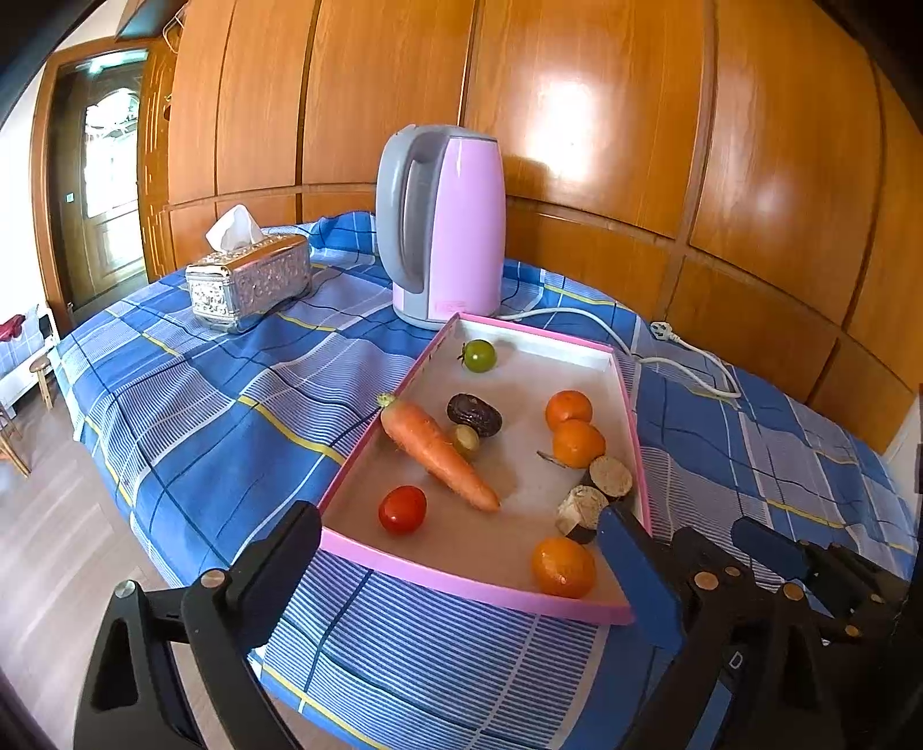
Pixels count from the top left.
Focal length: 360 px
**How much is the distance from the silver tissue box near (247, 282) to the green tomato near (479, 354)?
A) 144 millimetres
B) 306 millimetres**
B) 306 millimetres

**Give me the range from the camera to the carrot near (438, 453).
A) 146 millimetres
B) 218 millimetres
C) 98 millimetres**
B) 218 millimetres

**Give me the width of the carrot near (438, 453), please.
A) 51 millimetres
B) 24 millimetres
C) 223 millimetres
D) 107 millimetres**
B) 24 millimetres

**Could you work out the distance between the small olive-green fruit near (464, 441) and the carrot near (438, 453)?
A) 25 millimetres
B) 51 millimetres**
A) 25 millimetres

**I'm wondering how far the pink kettle near (441, 226) is from the dark date near (473, 414).
A) 103 millimetres
B) 213 millimetres
C) 440 millimetres**
B) 213 millimetres

